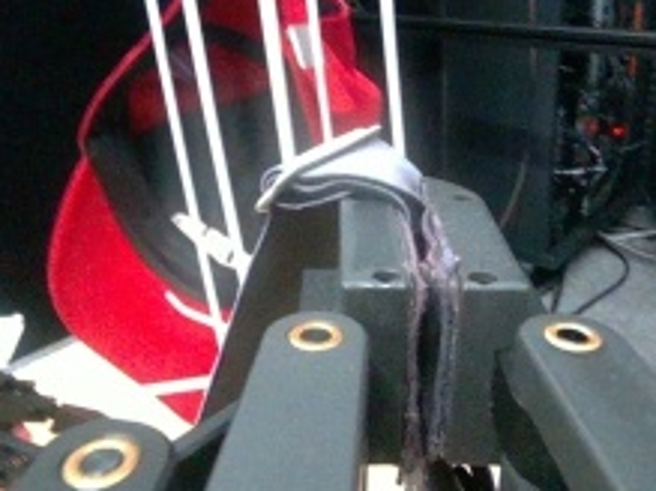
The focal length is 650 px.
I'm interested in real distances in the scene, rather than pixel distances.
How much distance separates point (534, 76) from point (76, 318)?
138.8cm

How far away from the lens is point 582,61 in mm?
1795

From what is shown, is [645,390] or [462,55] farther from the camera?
[462,55]

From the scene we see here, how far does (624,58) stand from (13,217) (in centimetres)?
165.3

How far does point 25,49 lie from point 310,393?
129.4cm

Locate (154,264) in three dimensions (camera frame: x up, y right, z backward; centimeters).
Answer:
(-1.2, -11.0, -41.7)

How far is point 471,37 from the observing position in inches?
49.38

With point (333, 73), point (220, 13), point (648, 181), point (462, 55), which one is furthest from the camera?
point (648, 181)

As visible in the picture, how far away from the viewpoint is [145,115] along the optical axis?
40.8cm

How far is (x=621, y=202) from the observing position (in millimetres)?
2011

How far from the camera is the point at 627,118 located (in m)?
1.928

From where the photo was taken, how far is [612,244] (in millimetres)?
1993

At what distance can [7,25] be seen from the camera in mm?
1141

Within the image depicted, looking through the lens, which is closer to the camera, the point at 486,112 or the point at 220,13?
the point at 220,13

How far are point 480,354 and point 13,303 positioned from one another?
4.593 feet

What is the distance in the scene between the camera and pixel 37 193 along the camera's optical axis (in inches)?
50.11

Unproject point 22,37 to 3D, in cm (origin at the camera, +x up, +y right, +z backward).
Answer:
(37.7, -55.1, -116.1)

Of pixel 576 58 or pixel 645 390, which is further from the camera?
pixel 576 58

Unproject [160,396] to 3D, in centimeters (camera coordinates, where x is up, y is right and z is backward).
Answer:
(-10.3, -11.4, -45.4)

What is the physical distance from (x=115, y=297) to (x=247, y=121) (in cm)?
14.3

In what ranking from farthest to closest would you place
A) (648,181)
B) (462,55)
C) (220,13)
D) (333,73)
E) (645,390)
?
(648,181) > (462,55) > (220,13) > (333,73) > (645,390)

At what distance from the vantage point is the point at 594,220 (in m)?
1.919

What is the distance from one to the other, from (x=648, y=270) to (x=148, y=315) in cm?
175.7
